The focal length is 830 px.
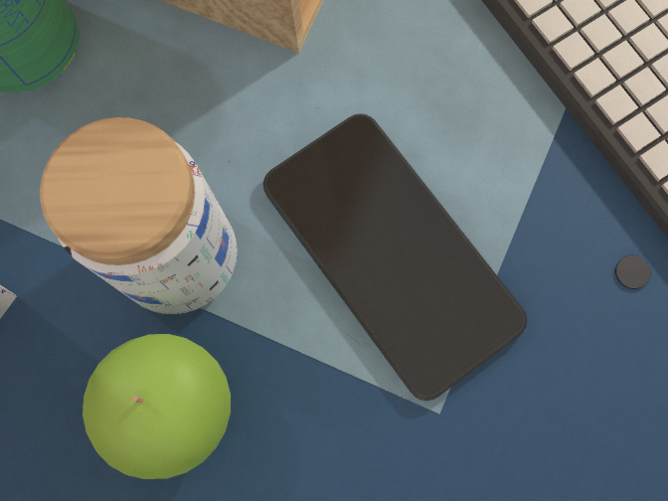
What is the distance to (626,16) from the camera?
0.449 m

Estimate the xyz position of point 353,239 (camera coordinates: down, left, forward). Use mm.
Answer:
(-6, -10, 433)

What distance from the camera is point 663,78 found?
1.442 feet

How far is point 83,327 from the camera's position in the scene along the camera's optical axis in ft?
1.430

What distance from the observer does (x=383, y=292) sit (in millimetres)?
425

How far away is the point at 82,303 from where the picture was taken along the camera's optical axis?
0.439 metres

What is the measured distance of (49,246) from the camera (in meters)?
0.448

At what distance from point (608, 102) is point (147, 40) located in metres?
0.257

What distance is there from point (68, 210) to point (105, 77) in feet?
0.537

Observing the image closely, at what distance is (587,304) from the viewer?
1.404 feet

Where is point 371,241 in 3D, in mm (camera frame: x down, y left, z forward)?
(-5, -19, 432)

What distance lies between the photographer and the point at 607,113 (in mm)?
436

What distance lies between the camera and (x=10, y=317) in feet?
1.440

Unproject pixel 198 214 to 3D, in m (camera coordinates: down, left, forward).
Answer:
(-0.015, 0.056, 0.348)

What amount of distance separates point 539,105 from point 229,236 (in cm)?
18.6
